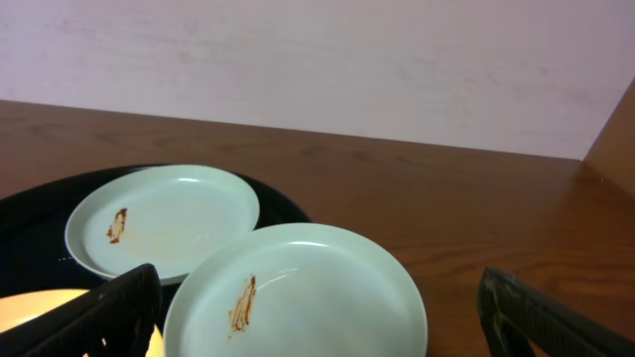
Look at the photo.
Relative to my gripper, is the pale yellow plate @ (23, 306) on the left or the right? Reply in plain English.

To grasp the pale yellow plate @ (23, 306), the jaws have to slide left.

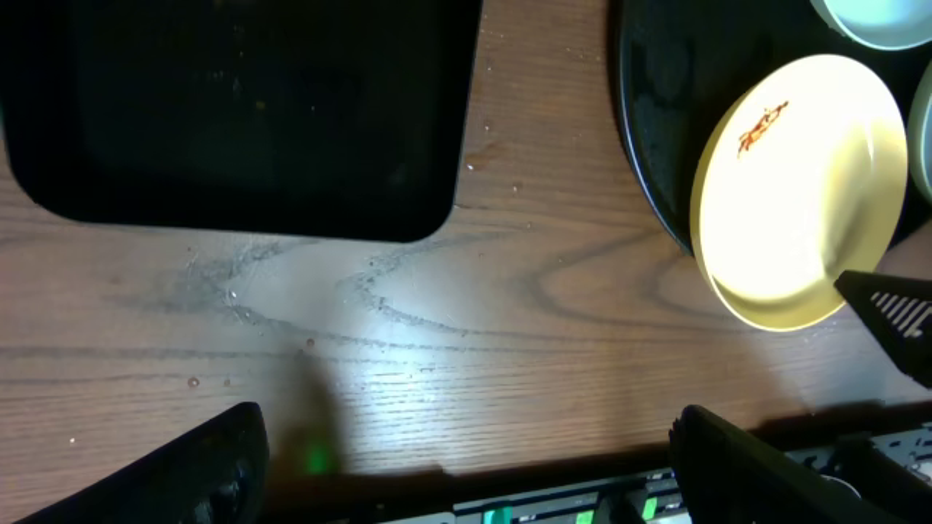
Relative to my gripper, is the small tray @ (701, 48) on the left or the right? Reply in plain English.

To grasp the small tray @ (701, 48), the jaws have to slide right.

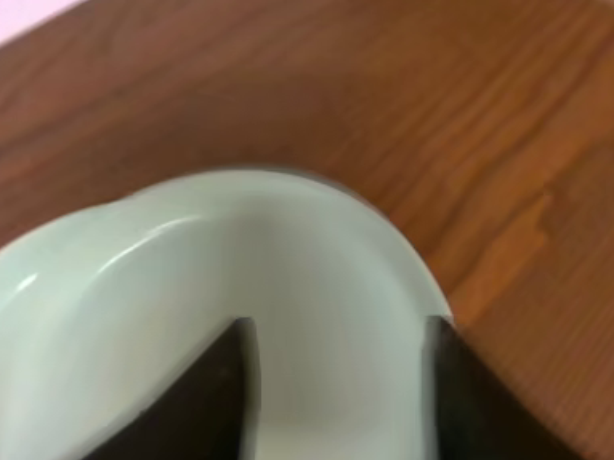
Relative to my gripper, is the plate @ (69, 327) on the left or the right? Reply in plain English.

To grasp the plate @ (69, 327), the jaws have to slide left.

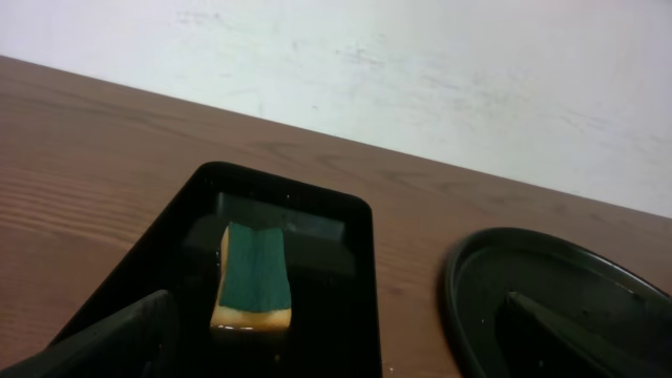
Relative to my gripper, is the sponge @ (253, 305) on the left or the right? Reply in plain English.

To grasp the sponge @ (253, 305), the jaws have to slide left.

